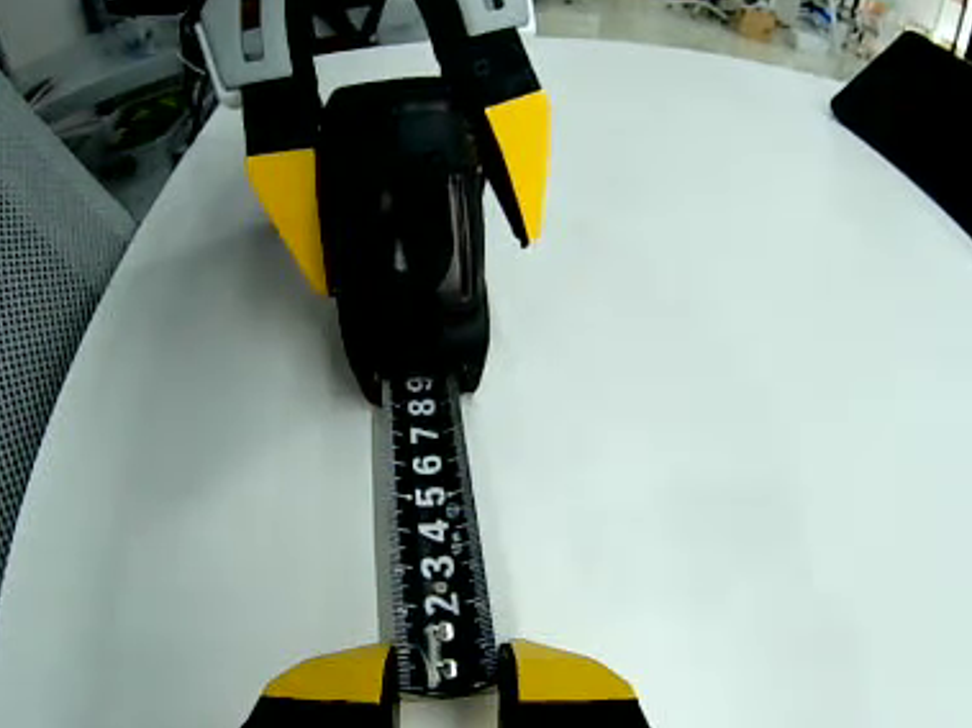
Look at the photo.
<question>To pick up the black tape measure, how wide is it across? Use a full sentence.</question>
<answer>To fit around the black tape measure, the fingers should spread 1 inch.</answer>
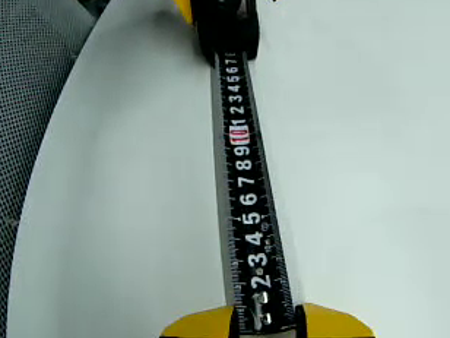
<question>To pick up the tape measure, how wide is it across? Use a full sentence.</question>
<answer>To fit around the tape measure, the fingers should spread 1 inch.</answer>
